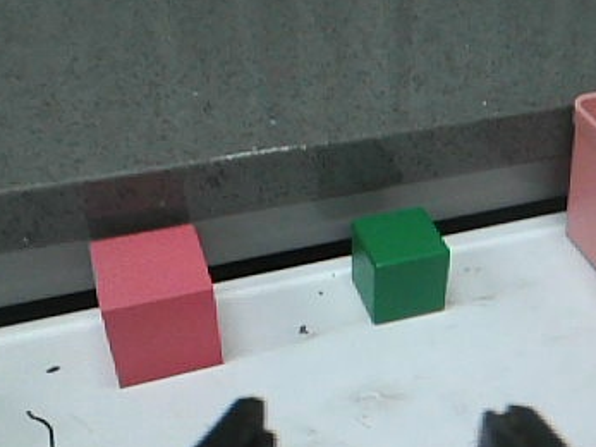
- I need the width of the red block. I need it in centimetres. Just the number.
= 5.8
- Work out how long the red block is. I need it in centimetres. Just the number.
= 8.4
- Checking: how far is the red block from my camera right now, in centimetres? Just the number.
= 45.8
